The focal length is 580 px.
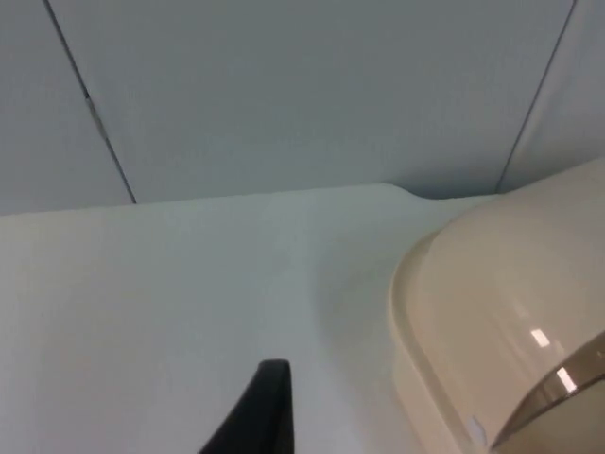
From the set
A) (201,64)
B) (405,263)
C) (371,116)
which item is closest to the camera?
(405,263)

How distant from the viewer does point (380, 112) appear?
540mm

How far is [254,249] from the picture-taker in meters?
0.579

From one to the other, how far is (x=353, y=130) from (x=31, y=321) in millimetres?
347

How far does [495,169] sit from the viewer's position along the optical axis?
0.634 m

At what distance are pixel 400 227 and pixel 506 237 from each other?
273 mm

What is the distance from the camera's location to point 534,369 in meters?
0.285

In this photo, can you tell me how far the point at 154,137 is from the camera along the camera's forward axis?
0.534 meters

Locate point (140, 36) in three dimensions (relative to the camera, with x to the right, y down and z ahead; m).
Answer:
(-0.125, -0.152, 0.442)

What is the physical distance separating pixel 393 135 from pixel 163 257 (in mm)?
257

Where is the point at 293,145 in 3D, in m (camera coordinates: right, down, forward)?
(-0.012, -0.090, 0.563)

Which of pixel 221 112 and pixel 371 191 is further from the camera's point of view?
pixel 371 191

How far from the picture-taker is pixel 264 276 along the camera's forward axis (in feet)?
1.840

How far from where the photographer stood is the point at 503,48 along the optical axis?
0.495 metres

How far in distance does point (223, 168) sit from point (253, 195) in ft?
0.170

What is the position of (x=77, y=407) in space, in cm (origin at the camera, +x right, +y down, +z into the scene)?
(-19.2, 14.2, 48.9)

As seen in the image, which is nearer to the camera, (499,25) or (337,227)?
(499,25)

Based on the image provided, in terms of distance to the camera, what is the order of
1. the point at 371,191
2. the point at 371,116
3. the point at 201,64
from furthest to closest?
the point at 371,191
the point at 371,116
the point at 201,64

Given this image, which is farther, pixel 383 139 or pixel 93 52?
pixel 383 139

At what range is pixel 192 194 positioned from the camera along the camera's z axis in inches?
24.00

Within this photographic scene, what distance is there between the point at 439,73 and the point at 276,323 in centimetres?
26.6

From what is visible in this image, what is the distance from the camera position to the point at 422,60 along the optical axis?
0.493m
